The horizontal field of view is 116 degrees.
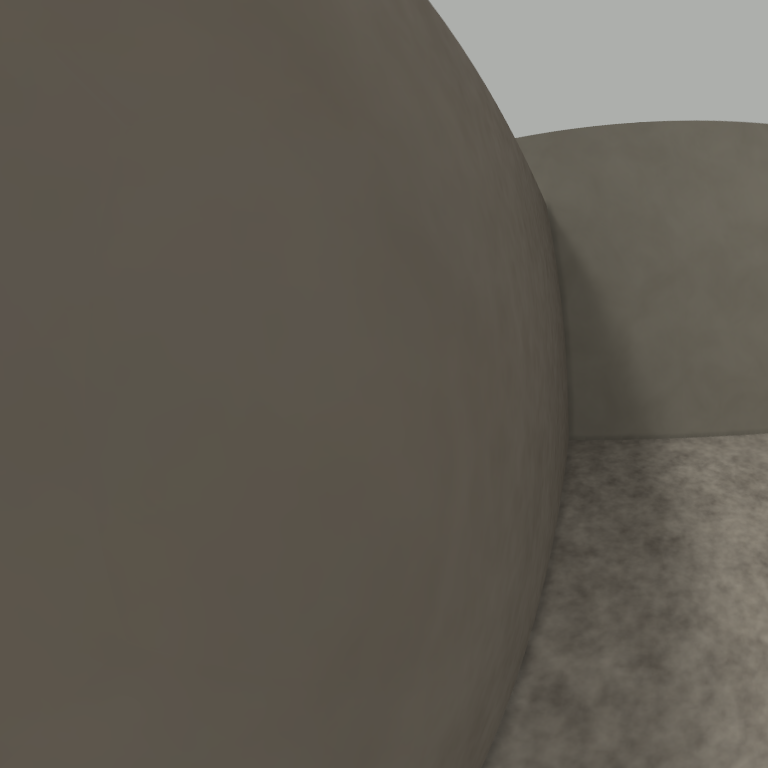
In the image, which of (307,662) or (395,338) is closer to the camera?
(307,662)

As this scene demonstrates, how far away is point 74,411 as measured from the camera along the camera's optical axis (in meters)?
0.079

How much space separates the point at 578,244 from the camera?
207.8cm

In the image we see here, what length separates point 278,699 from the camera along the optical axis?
0.426 ft

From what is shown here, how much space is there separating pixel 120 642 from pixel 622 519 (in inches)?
74.84

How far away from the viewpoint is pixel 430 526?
0.280 metres

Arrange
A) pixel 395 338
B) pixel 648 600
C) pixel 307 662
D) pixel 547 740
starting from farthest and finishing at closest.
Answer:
pixel 648 600 > pixel 547 740 > pixel 395 338 > pixel 307 662

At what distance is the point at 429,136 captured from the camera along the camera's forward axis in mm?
319

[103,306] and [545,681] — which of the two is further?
[545,681]

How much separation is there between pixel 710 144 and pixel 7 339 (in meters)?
2.953

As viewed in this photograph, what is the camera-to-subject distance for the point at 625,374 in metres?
2.133

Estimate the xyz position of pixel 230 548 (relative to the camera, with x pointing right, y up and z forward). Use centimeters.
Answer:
(-5.6, -6.1, 12.3)

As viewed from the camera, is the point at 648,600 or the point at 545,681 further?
the point at 648,600

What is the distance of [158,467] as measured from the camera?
0.335 ft

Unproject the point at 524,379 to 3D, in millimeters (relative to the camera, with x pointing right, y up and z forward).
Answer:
(263, 8, 680)

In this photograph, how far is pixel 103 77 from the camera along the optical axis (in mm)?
71

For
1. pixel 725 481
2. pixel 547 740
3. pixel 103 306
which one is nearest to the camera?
pixel 103 306

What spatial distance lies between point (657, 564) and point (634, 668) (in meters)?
0.521

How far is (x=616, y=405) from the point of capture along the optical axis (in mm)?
2207

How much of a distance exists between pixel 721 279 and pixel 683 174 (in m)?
0.698

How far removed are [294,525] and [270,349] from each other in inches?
2.98

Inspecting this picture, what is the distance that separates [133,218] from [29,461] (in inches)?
3.06

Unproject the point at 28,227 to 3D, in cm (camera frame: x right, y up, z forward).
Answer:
(-9.5, 4.2, 6.4)
